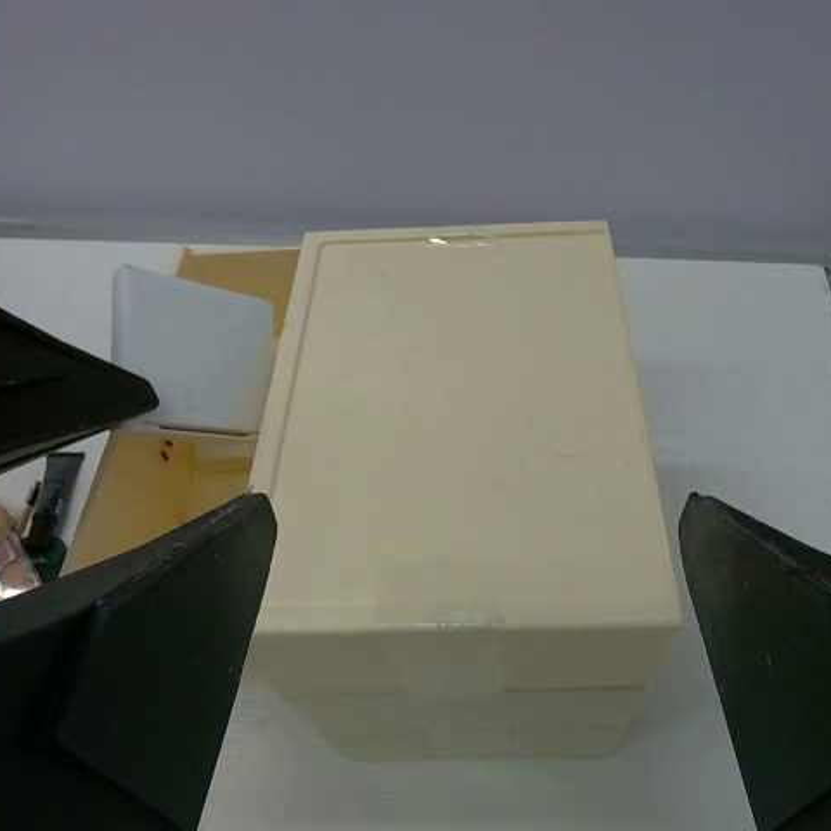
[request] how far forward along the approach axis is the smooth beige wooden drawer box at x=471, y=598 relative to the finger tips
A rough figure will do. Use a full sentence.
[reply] The forward distance from the fingertips along the tool axis to the smooth beige wooden drawer box at x=471, y=598 is 0.03 metres.
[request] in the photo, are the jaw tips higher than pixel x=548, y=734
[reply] Yes.
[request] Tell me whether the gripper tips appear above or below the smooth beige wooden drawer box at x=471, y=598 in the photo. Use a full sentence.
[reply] The gripper tips appear above the smooth beige wooden drawer box at x=471, y=598 in the photo.
